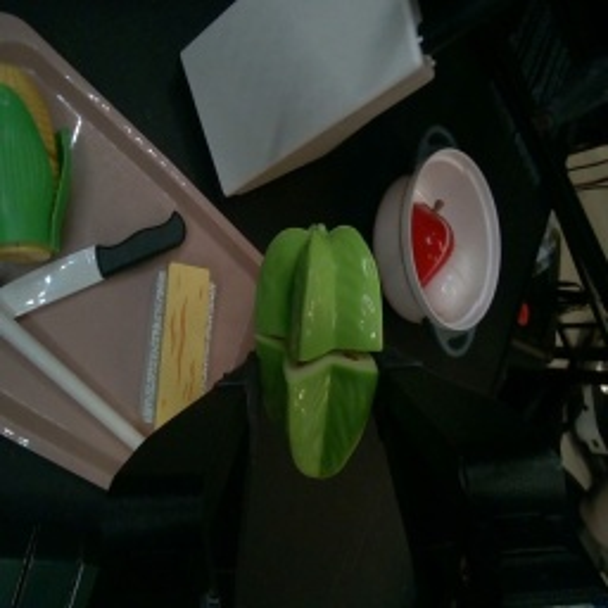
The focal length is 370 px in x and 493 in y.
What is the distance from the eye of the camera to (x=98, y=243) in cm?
22.4

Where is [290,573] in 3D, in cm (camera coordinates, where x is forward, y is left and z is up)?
(28.6, 1.1, -15.5)

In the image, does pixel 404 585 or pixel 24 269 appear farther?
pixel 404 585

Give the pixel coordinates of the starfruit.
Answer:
(321,336)

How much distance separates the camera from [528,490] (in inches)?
2.82

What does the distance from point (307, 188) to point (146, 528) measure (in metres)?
0.248

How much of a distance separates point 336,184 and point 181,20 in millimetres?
141

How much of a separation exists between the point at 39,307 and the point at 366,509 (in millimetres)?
267

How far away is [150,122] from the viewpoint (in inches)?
9.39

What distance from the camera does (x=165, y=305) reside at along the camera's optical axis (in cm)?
22.9

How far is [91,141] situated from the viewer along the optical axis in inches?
8.74

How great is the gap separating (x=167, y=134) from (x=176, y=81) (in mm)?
28

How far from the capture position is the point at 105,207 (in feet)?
0.739

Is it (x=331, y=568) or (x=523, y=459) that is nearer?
(x=523, y=459)

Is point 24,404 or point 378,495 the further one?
point 378,495

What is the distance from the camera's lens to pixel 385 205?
318mm

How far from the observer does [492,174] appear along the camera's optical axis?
40.9cm

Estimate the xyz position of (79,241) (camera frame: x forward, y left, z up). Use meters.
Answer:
(0.219, 0.134, 0.029)
